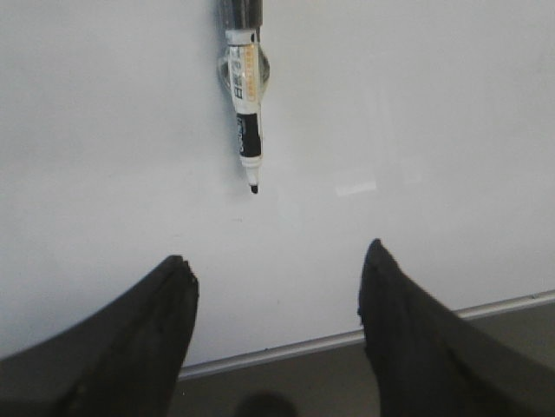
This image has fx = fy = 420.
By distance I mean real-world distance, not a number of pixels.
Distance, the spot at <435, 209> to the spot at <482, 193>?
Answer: roughly 3.8cm
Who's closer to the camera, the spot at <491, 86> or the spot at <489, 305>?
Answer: the spot at <491, 86>
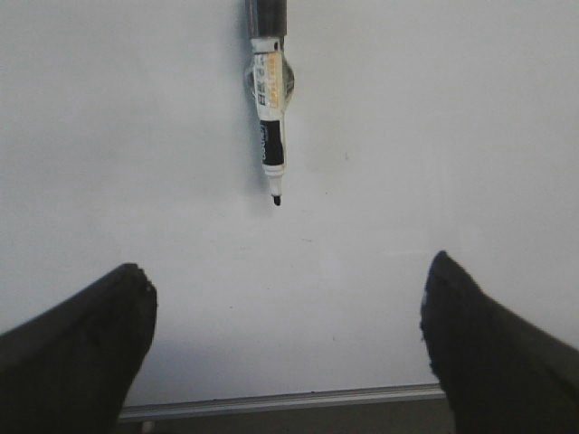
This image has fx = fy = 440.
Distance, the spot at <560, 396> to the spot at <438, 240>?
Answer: roughly 27.9cm
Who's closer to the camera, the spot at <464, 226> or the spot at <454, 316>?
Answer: the spot at <454, 316>
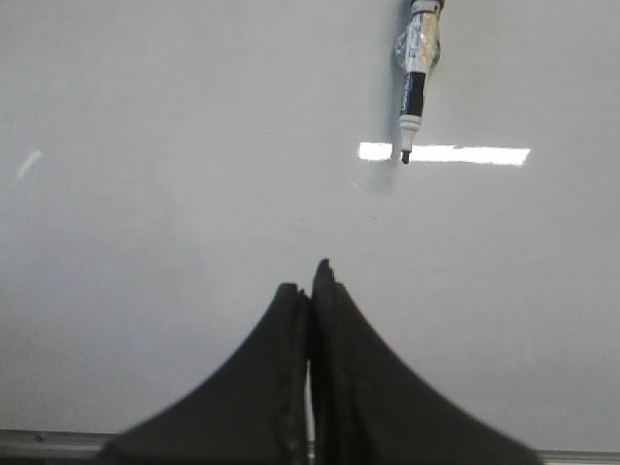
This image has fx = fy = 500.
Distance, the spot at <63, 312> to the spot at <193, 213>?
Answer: roughly 11.2cm
